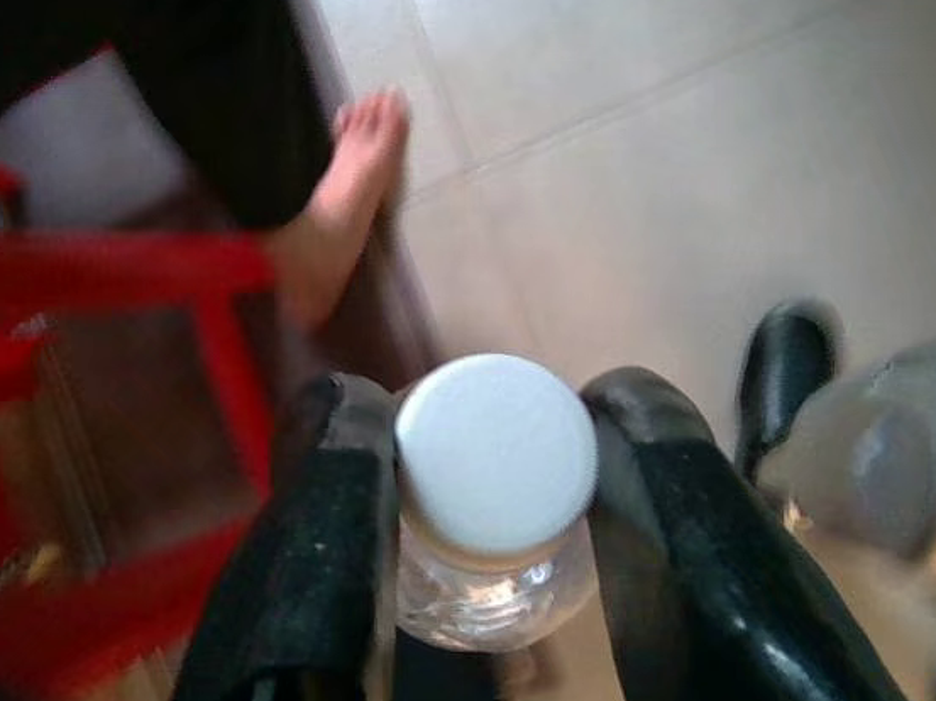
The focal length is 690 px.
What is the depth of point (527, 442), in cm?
8.7
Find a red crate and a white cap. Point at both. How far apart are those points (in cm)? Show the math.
Red crate: at (80, 408), depth ≈ 81.4 cm
White cap: at (496, 461), depth ≈ 8.6 cm
Difference across the image ≈ 44.5 cm
Depth difference = 81.4 - 8.6 = 72.8 cm
Total distance = sqrt(difference across the image^2 + depth difference^2) = sqrt(44.5^2 + 72.8^2) = 85.3 cm
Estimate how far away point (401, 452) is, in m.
0.09
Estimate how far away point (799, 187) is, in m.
0.60
